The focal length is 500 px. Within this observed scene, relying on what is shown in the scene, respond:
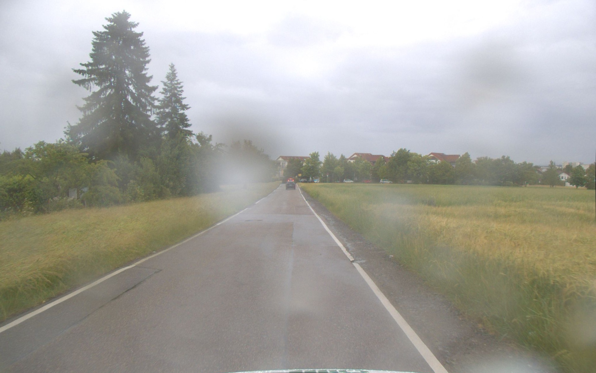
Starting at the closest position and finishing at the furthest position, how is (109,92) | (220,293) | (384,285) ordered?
(220,293)
(384,285)
(109,92)

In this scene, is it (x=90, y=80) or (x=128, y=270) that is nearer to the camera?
(x=128, y=270)

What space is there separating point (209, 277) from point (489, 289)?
4.45m

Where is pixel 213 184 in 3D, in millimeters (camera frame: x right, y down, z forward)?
(-13130, 98, 73676)

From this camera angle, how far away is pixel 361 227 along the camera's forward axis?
1610 cm

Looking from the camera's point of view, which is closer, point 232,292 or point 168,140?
point 232,292

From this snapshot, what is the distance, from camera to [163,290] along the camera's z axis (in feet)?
24.0

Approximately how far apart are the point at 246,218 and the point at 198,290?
595 inches

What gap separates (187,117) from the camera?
5653cm

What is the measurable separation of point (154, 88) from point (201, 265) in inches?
1816

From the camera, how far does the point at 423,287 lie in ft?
24.6

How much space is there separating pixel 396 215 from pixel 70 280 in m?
7.62

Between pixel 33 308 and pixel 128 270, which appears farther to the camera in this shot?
pixel 128 270

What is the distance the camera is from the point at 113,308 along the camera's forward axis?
6.26 meters

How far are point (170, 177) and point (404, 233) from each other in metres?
43.6

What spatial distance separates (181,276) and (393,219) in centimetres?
569

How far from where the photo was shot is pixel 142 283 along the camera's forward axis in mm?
7954

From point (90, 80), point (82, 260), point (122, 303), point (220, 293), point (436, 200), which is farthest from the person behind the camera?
point (90, 80)

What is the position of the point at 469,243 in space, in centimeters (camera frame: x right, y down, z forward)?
(262, 90, 790)

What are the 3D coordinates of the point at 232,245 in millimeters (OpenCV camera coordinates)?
(-1793, 1488, 12737)

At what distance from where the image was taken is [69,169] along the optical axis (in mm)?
31684

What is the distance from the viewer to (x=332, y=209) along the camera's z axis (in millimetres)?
28703

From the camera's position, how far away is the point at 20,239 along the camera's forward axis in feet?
46.1
